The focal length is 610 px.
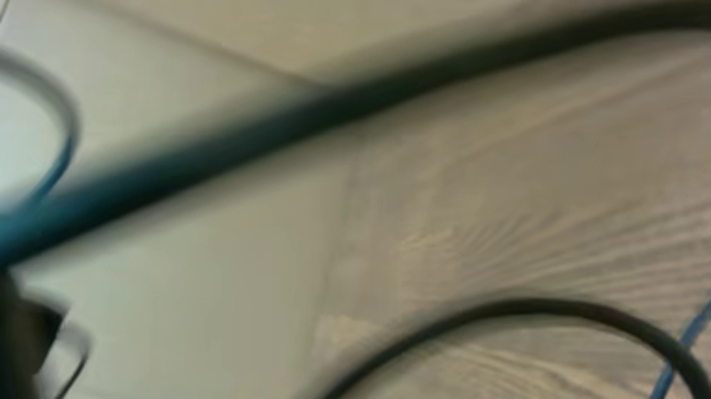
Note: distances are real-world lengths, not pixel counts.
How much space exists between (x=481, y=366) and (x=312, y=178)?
64.7 centimetres

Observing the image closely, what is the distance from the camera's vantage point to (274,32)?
0.913 meters

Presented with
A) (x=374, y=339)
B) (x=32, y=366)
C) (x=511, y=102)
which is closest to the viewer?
(x=32, y=366)

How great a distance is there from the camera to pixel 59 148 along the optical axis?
1010 millimetres

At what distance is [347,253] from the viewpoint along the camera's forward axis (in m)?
0.993

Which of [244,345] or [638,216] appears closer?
[638,216]

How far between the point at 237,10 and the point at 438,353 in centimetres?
56.4

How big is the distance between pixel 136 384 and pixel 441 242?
60.0 cm

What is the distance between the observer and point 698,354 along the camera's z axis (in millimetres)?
328

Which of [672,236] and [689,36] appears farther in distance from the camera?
[689,36]

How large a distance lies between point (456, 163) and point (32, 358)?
0.599m

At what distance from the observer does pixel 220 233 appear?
1053mm

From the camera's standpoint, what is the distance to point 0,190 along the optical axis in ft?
3.205

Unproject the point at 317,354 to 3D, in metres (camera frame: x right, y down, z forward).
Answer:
(-0.062, 0.255, 0.985)

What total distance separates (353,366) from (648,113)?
0.524 metres

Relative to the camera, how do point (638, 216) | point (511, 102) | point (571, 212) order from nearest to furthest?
1. point (638, 216)
2. point (571, 212)
3. point (511, 102)

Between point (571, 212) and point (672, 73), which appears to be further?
point (571, 212)

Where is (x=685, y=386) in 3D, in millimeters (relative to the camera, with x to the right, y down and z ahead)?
(176, 100, 324)

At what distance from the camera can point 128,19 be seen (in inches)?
42.12

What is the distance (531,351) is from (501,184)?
18.2 cm

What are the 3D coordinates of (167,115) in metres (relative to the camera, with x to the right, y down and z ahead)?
(-0.328, -0.147, 1.061)

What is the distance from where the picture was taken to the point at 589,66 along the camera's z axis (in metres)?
0.513

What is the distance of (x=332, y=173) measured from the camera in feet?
3.699
